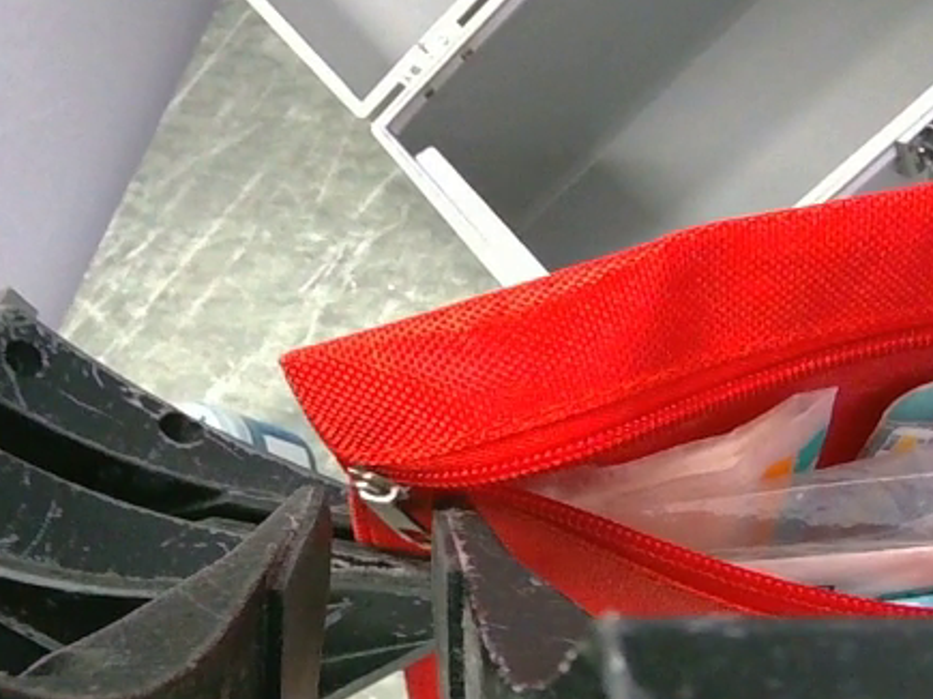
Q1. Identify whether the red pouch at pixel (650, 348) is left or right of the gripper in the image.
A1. right

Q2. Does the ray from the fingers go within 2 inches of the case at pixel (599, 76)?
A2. no

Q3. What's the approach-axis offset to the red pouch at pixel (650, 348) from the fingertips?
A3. 1.0 centimetres

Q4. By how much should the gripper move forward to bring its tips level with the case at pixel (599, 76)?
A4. 27.6 centimetres

